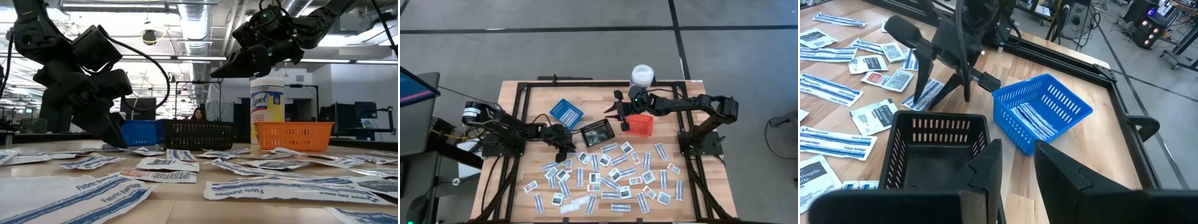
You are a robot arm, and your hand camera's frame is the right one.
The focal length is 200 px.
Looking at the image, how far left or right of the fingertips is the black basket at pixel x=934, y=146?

Left: 10.2 cm

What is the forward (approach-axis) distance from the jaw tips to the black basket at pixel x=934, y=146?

15.1 cm

